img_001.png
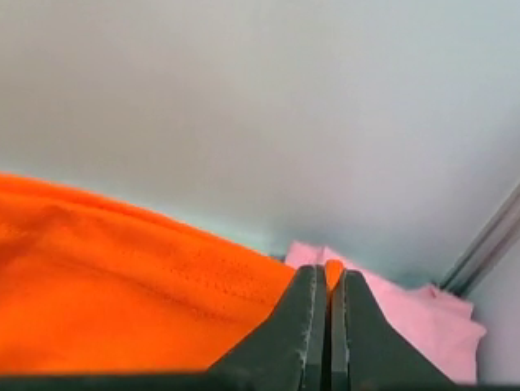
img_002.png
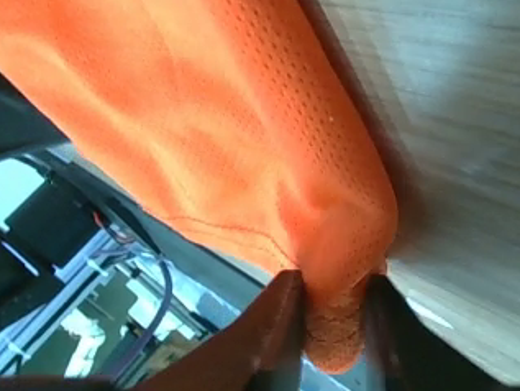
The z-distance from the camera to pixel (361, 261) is 12 cm.
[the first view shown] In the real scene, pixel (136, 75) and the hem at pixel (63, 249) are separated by 47 cm, point to point.
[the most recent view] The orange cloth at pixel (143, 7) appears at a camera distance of 12 cm.
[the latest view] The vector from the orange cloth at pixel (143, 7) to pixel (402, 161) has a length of 6 cm.
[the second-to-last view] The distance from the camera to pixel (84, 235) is 20 cm.
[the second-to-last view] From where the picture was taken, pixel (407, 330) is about 70 cm away.
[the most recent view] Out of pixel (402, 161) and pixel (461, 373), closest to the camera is pixel (461, 373).
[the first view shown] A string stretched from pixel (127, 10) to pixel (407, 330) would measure 44 cm.
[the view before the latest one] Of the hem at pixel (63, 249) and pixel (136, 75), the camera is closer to the hem at pixel (63, 249).
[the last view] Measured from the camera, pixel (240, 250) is 18 cm away.
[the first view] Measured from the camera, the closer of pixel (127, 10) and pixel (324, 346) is pixel (324, 346).
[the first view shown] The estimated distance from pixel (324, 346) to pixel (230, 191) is 67 cm.
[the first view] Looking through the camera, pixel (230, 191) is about 77 cm away.
